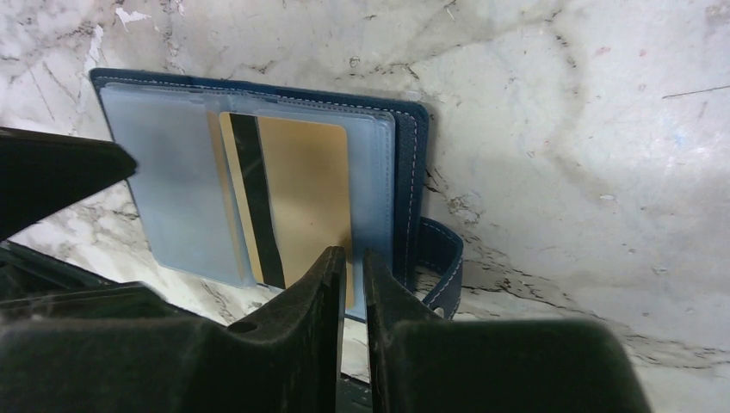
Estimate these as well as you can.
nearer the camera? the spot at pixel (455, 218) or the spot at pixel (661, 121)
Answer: The spot at pixel (661, 121).
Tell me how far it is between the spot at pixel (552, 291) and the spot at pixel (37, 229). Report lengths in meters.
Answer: Approx. 0.370 m.
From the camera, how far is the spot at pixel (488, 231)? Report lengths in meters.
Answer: Approx. 0.131 m.
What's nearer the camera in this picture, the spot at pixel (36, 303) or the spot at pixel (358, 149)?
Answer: The spot at pixel (36, 303).
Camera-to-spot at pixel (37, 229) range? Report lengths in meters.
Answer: Approx. 0.297 m.
